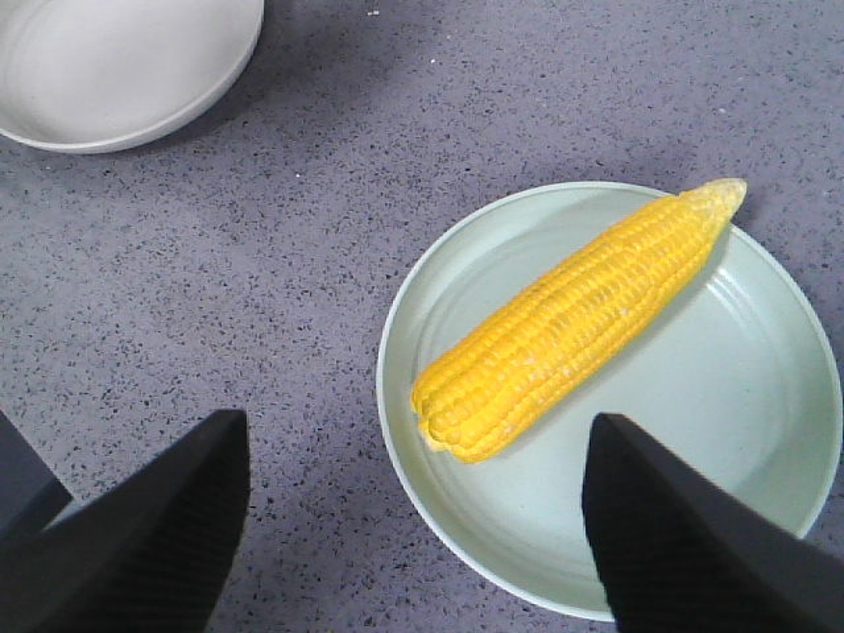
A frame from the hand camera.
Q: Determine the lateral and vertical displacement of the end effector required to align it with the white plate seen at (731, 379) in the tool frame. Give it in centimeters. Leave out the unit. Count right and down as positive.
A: (+13.8, +6.8)
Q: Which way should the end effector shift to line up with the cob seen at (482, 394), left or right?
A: right
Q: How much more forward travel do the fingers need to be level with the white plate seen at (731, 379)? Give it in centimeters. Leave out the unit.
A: 15.6
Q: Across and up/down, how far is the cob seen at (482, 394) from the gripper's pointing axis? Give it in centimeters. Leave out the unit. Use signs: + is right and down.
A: (+2.4, +5.5)
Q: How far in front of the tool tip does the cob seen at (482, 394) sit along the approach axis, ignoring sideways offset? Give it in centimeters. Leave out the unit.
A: 12.0
